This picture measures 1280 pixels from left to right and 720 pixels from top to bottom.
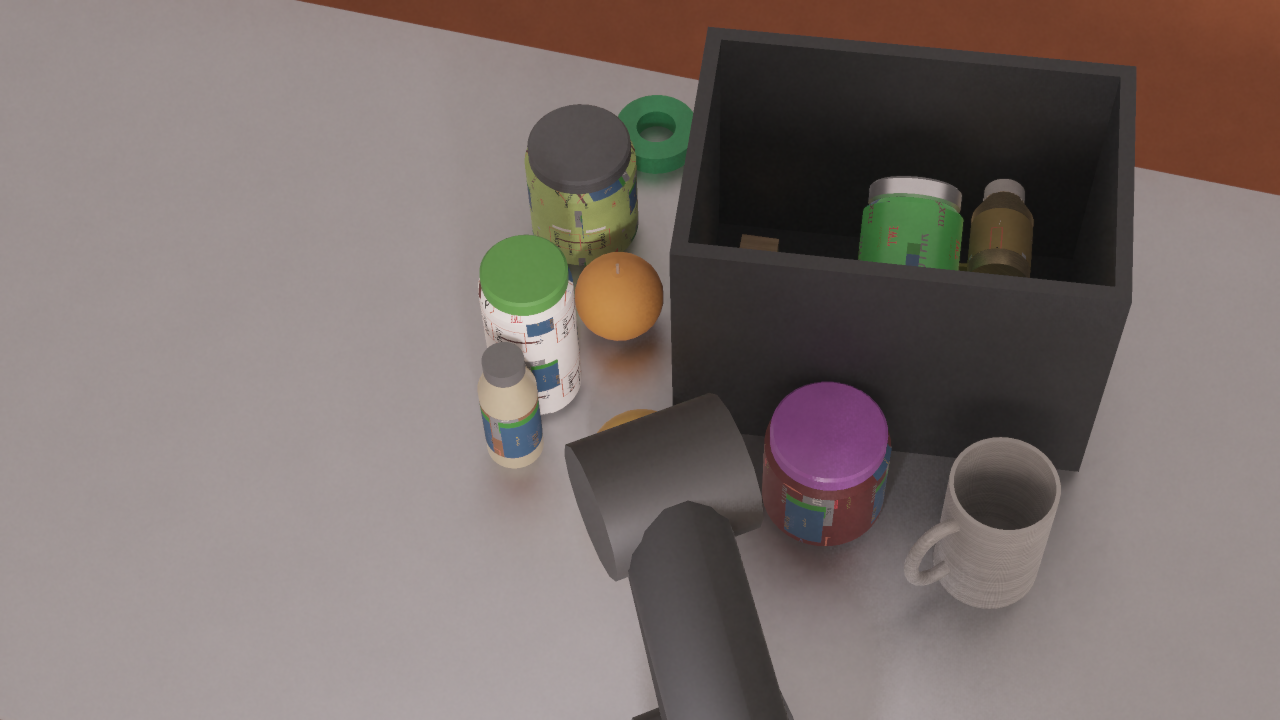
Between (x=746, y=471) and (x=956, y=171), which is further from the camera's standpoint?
(x=956, y=171)

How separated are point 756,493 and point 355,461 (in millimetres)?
481

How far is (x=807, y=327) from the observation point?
54.69 inches

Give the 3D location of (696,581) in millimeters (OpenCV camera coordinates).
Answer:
(30, 118, 1089)

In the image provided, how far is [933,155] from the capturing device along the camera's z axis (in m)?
1.51

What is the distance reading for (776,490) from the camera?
1.43m

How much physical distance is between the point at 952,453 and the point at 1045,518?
0.16 m

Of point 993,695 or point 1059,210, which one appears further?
point 1059,210

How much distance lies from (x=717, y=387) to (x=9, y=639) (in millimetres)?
533

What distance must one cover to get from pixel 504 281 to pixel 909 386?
29.3 cm

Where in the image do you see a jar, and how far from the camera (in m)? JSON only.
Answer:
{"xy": [582, 182], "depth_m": 1.519}

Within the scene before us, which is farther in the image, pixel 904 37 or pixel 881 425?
pixel 904 37

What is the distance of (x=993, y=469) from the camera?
4.642 feet

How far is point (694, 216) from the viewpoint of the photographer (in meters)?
1.38

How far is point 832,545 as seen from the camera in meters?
1.46

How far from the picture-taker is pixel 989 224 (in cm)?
146.7

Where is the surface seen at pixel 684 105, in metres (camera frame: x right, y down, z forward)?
(0.036, -0.208, 1.668)

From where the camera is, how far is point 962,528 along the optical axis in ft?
4.48
